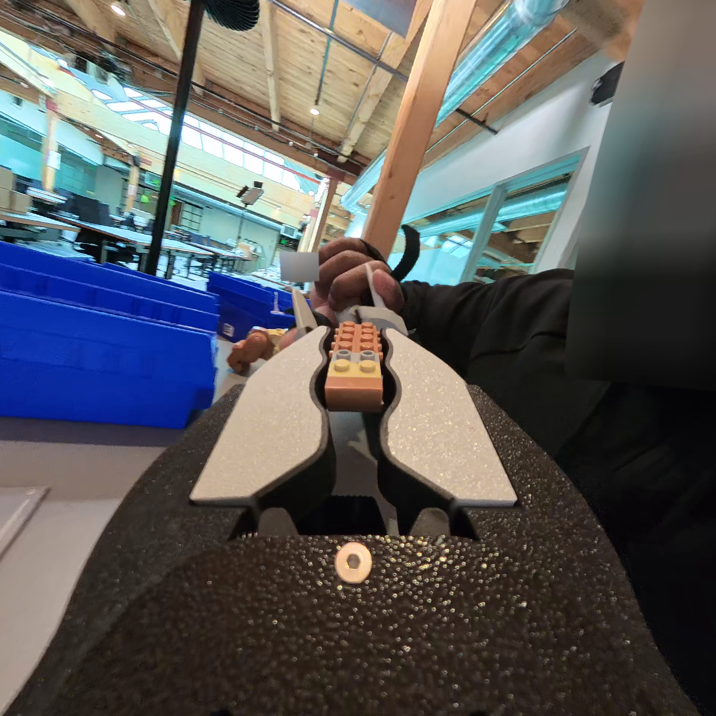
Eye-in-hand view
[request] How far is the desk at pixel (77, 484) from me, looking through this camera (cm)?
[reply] 19.9
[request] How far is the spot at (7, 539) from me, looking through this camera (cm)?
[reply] 15.6
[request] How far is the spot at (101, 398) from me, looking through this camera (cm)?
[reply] 25.1
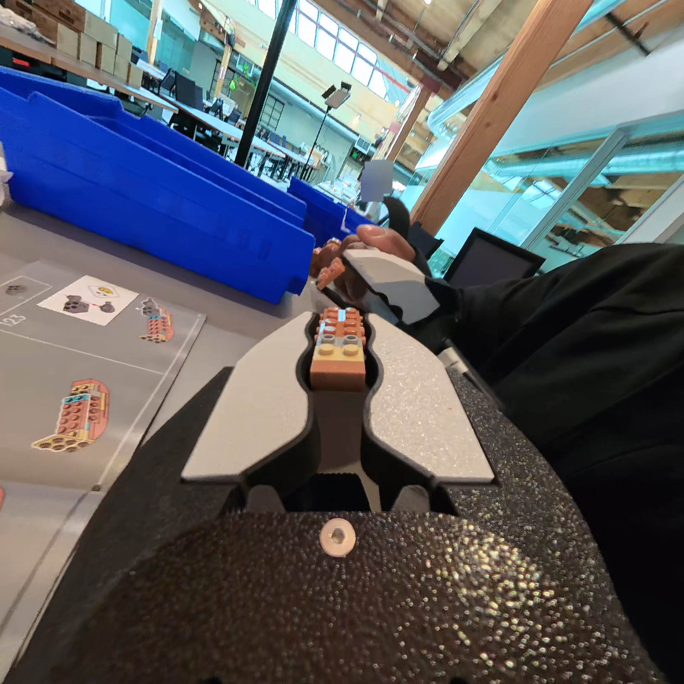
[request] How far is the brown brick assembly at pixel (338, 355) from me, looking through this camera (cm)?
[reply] 10.1
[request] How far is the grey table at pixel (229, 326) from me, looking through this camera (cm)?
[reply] 28.5
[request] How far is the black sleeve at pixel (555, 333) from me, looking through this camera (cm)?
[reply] 33.2
